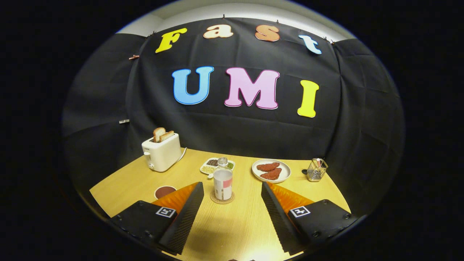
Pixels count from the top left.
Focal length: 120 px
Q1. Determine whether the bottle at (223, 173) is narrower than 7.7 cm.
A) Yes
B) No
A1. A

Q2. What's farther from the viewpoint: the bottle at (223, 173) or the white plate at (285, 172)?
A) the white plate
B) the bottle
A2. A

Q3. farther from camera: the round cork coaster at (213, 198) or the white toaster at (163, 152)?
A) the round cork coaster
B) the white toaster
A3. B

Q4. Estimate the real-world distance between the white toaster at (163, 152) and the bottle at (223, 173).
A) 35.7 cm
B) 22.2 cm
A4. A

